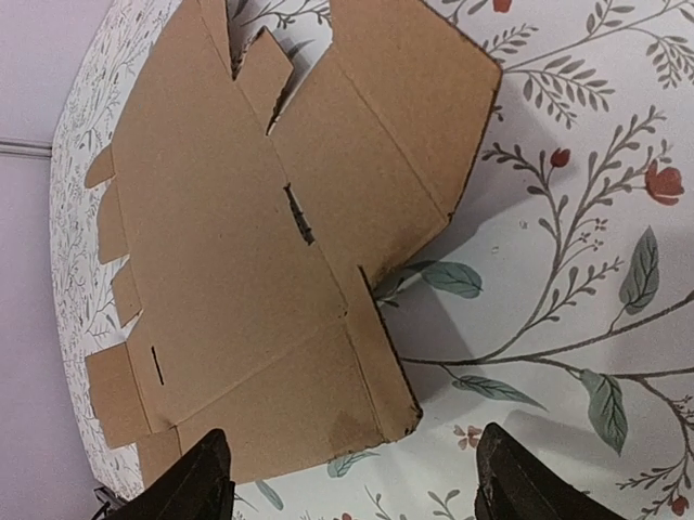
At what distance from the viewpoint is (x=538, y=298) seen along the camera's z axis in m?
0.099

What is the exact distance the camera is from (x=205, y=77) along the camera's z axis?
0.198 meters

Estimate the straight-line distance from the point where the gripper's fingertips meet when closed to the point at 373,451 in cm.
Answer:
4.7

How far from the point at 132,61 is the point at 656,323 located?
433 mm

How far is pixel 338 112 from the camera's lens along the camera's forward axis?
134 millimetres

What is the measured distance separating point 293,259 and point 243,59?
119mm

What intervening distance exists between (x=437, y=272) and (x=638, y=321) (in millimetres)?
66

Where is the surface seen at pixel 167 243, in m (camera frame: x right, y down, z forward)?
(-0.117, -0.009, 0.219)

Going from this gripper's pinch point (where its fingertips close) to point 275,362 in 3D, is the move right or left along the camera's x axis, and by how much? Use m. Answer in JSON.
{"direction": "left", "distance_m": 0.033}

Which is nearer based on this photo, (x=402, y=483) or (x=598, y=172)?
(x=598, y=172)

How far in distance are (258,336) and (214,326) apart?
3.8 cm

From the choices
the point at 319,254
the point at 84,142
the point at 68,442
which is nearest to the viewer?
the point at 319,254

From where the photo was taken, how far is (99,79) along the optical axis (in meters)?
0.376

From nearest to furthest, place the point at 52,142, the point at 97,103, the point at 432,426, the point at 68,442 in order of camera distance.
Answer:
the point at 432,426 < the point at 97,103 < the point at 68,442 < the point at 52,142

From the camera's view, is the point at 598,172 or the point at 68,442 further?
the point at 68,442

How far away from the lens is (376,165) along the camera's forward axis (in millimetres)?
126

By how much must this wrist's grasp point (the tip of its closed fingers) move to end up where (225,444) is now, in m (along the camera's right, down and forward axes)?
(-0.036, 0.000, -0.001)

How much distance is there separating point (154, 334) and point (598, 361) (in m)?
0.260

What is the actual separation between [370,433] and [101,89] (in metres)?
0.489

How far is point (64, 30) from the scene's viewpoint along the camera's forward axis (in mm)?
402

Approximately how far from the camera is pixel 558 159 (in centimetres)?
9.4

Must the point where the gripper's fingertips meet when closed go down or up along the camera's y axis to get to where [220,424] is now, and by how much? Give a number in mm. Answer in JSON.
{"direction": "down", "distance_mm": 39}

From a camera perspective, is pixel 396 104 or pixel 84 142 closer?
pixel 396 104

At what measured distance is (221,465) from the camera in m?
0.086

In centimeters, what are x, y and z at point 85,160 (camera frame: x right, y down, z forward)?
(-34.1, -12.5, 38.3)

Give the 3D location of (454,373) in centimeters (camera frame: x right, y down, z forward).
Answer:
(3.5, 3.8, 11.4)

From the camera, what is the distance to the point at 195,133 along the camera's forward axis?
201 millimetres
